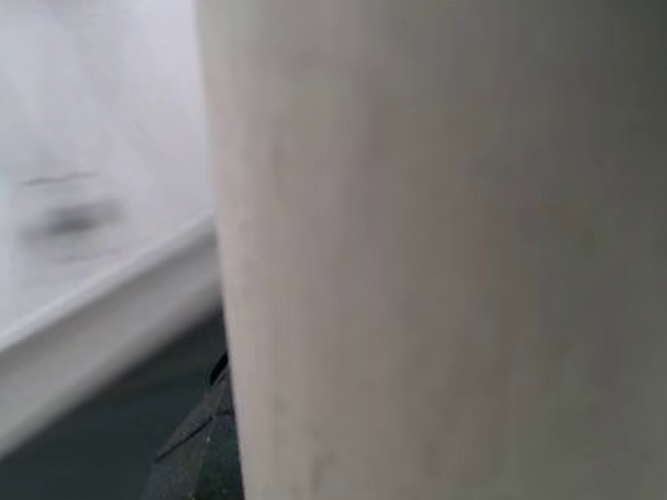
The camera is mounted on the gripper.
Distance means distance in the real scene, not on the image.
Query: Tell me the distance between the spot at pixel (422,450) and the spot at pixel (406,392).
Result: 6 millimeters.
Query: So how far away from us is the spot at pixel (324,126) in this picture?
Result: 47 millimeters.
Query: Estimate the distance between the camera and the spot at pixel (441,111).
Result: 44 millimeters.
